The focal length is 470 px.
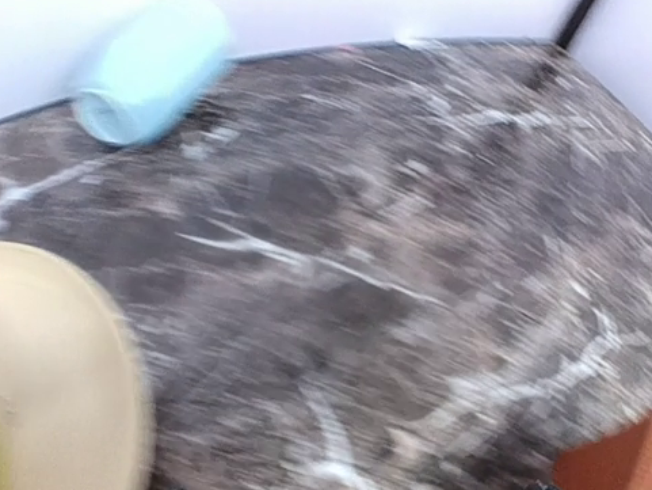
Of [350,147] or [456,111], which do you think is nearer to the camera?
[350,147]

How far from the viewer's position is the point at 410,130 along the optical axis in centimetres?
39.8

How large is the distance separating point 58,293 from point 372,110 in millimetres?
296

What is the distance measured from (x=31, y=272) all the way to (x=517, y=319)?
12.17 inches

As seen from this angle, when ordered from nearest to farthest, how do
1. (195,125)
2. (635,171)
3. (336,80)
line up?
(195,125) → (336,80) → (635,171)

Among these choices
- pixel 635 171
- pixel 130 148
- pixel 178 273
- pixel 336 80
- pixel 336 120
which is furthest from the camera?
pixel 635 171

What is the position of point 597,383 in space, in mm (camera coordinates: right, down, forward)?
(193, 97, 283)

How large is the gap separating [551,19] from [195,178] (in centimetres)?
65.1

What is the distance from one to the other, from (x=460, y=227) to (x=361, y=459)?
189 mm

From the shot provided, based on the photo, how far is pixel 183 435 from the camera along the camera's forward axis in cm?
21.6

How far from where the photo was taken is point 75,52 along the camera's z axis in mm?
332

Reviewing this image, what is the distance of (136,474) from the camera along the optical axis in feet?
0.572

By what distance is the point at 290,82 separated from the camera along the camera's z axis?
0.405 meters

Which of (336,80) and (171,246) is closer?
(171,246)

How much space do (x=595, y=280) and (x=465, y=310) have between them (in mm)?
140

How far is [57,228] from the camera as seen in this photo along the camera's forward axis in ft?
0.882

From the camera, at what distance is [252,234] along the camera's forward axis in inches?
11.71

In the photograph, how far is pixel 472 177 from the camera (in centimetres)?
38.0

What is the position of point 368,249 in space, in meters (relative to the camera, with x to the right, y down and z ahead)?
(0.028, 0.003, 0.310)

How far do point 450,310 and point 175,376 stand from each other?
17.6 centimetres

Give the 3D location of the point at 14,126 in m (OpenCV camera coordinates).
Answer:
(-0.253, -0.098, 0.312)

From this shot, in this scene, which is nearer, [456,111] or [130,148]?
[130,148]

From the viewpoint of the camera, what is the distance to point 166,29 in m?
0.290
